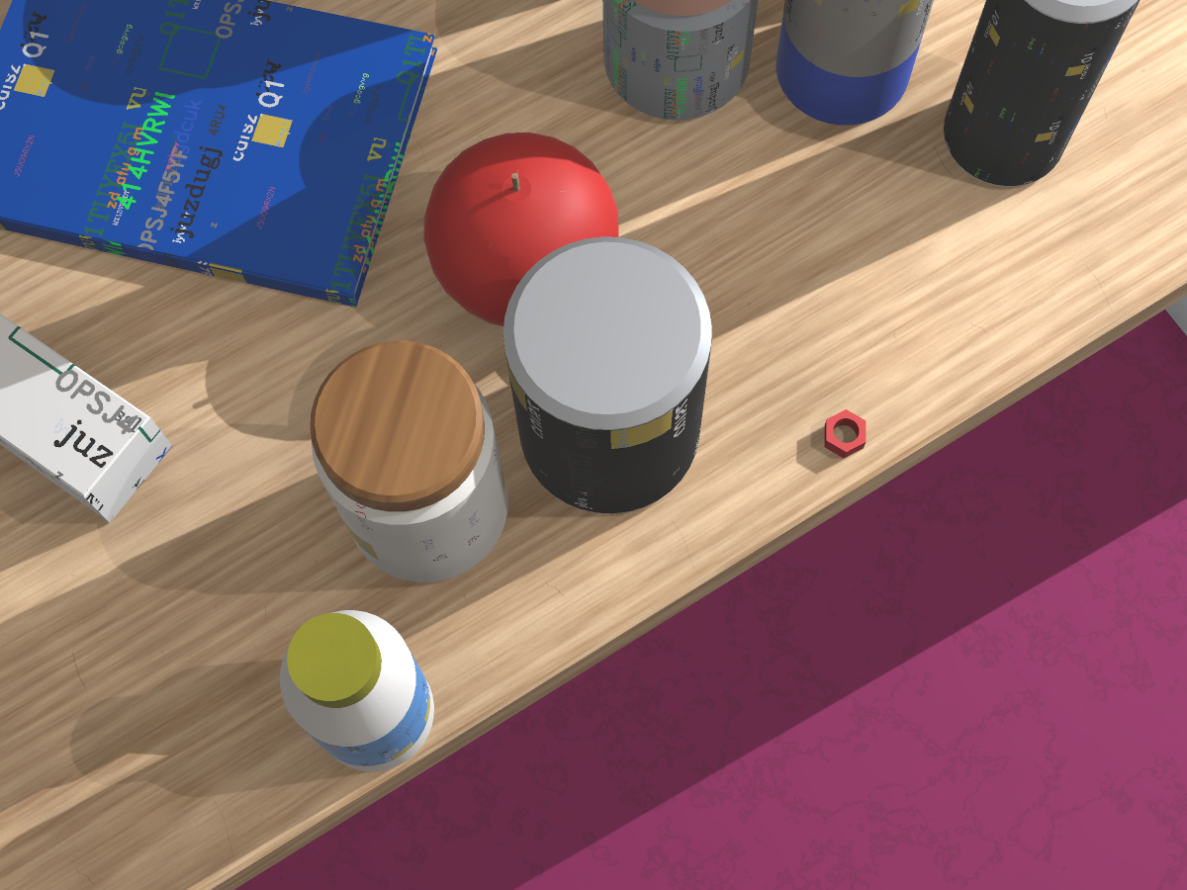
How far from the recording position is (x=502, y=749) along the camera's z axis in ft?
5.175

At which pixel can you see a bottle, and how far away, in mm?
[357,689], 561 mm

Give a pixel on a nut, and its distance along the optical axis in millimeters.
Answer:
(848, 421), 693 millimeters

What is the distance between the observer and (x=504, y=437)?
698 millimetres

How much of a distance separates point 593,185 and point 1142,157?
25.0 cm

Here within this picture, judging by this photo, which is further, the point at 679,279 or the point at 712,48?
the point at 712,48

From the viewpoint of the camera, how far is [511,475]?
693 millimetres

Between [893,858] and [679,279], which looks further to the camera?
[893,858]

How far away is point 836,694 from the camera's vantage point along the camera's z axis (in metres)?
1.589

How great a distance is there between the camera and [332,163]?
0.728m

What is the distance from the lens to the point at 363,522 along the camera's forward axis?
604 mm

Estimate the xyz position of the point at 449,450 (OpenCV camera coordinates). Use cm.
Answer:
(-5.0, 0.2, 58.3)

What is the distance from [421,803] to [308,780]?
93.2 cm

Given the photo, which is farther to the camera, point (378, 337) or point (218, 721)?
point (378, 337)

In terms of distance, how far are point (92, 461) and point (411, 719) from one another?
0.545 feet

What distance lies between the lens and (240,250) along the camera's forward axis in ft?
2.347

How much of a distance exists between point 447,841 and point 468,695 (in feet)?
3.050

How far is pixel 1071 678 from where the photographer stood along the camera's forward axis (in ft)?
5.217

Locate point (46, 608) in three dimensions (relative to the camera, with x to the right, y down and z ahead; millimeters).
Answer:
(-219, 66, 678)
